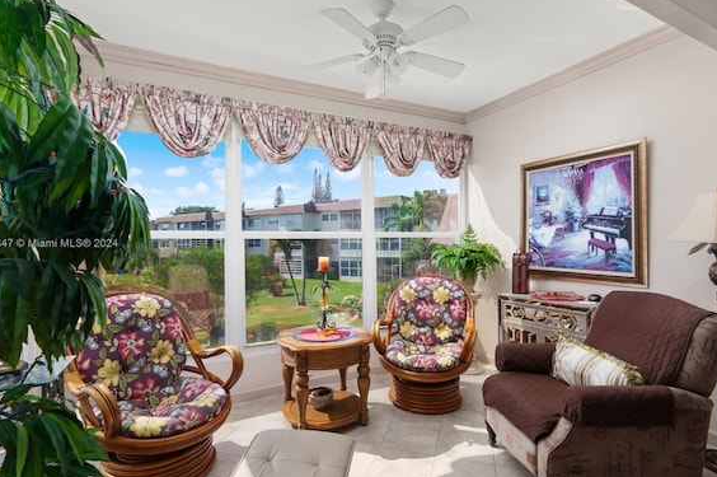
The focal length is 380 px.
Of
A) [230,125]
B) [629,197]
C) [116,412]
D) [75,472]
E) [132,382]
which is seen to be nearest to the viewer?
[75,472]

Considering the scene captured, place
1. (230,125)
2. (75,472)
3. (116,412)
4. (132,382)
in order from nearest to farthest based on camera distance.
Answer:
1. (75,472)
2. (116,412)
3. (132,382)
4. (230,125)

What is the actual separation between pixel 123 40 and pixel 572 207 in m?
3.71

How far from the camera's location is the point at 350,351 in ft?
8.93

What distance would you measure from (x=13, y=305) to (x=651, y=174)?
3476 millimetres

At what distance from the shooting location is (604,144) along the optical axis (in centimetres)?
307

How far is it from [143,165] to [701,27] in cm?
348

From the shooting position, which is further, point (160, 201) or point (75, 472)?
point (160, 201)

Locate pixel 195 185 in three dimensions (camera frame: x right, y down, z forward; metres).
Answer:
(-1.40, -0.46, 3.30)

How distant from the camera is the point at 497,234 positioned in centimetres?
406

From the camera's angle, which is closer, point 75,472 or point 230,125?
point 75,472

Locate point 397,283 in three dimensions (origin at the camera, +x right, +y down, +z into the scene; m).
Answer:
(0.42, 0.49, 4.16)

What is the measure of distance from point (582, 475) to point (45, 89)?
8.02 ft

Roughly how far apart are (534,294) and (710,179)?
1.41 metres

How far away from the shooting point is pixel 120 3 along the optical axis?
2.31 meters

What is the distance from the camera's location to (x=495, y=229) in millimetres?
4096

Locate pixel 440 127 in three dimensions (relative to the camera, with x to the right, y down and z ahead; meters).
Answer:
(0.92, -1.23, 4.28)

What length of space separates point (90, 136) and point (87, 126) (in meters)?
0.03

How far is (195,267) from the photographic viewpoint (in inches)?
129

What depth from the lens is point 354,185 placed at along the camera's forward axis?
395cm

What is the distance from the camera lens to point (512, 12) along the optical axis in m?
2.38

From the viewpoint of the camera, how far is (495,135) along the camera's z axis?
4.08m
